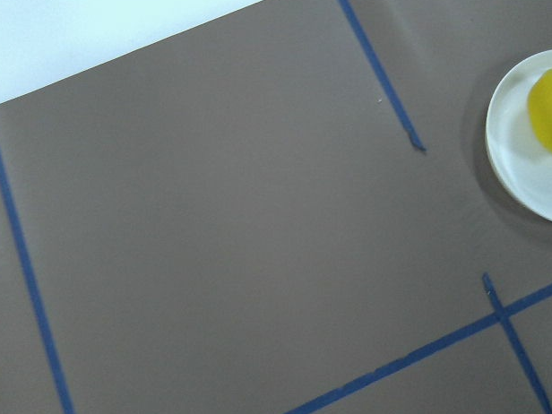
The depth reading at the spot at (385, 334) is 397 millimetres.
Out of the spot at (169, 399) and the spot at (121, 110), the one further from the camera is the spot at (121, 110).
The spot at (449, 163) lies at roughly 431 millimetres from the camera.
